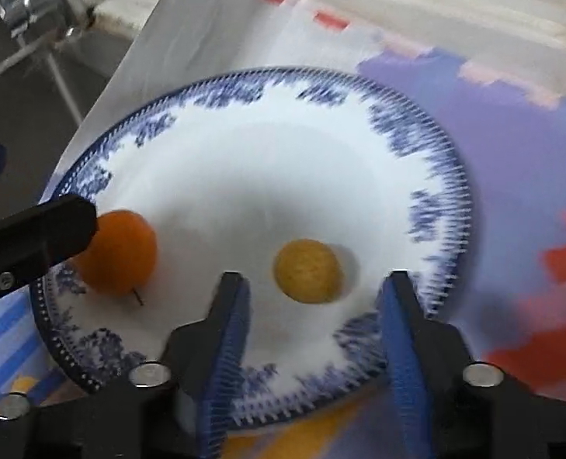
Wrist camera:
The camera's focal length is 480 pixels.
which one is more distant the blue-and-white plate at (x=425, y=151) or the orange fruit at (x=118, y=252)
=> blue-and-white plate
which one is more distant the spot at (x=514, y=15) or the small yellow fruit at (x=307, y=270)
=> spot at (x=514, y=15)
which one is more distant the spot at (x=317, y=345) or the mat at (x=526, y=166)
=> mat at (x=526, y=166)
